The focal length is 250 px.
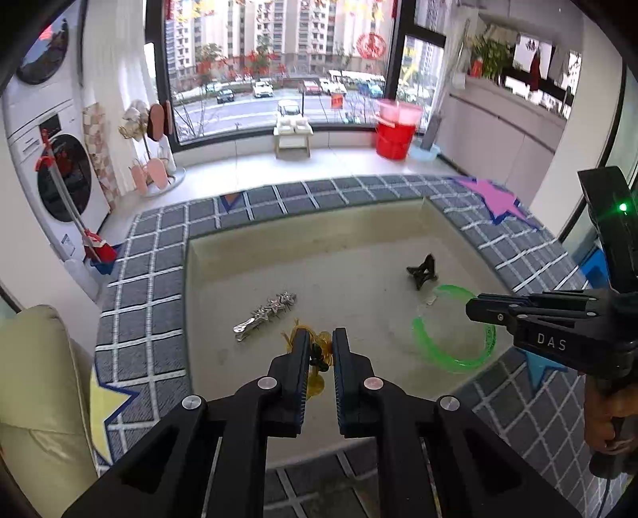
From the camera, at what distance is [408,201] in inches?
11.20

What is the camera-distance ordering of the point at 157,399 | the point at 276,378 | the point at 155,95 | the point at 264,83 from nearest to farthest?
the point at 276,378, the point at 157,399, the point at 155,95, the point at 264,83

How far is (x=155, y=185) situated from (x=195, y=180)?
0.290 metres

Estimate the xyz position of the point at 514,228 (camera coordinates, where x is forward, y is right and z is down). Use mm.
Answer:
(330, 340, -78)

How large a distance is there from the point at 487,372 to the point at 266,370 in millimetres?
194

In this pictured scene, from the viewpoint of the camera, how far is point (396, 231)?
286mm

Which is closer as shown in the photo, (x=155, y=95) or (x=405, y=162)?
(x=155, y=95)

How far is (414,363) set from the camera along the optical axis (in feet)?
0.592

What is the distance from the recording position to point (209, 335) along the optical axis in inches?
7.32

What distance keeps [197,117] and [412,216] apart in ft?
6.106

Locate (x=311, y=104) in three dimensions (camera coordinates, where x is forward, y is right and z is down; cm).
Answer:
(158.3, -8.1, -130.6)

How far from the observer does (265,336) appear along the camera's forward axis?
0.624 ft

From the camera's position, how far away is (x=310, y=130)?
5.015ft

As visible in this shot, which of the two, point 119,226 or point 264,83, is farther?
point 264,83

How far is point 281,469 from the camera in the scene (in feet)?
0.412

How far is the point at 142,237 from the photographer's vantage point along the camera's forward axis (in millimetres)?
259

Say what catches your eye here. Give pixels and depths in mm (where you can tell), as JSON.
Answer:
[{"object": "yellow cord necklace", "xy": [315, 383]}, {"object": "washing machine", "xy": [74, 174]}, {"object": "cream cushion", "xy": [36, 399]}, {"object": "silver hair clip", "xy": [265, 311], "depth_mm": 199}, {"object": "red bucket", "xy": [395, 136], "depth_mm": 1571}, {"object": "beige tray", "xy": [359, 227], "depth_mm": 276}]

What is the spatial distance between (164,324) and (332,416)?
0.544ft
